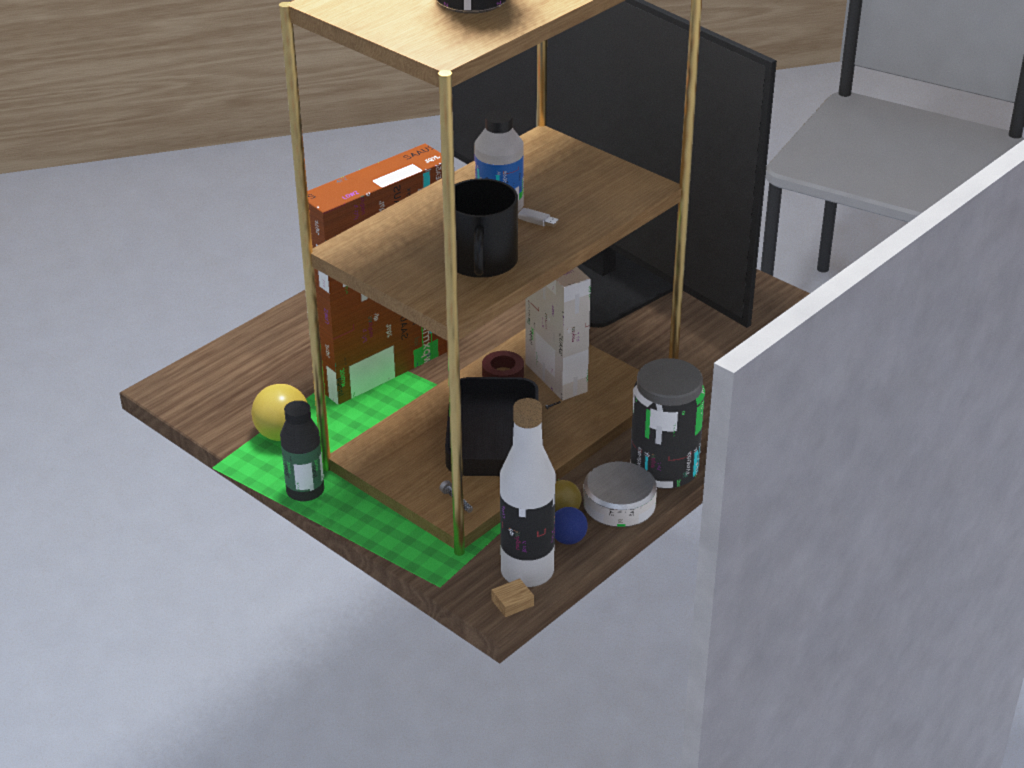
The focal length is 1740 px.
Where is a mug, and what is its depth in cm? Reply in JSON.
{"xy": [486, 227], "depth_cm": 183.1}
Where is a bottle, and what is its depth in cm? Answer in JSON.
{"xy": [527, 501], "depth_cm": 185.7}
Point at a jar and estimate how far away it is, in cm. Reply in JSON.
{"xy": [668, 421], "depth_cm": 199.8}
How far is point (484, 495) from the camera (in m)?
2.030
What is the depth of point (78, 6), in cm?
424.8
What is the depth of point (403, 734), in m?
2.950
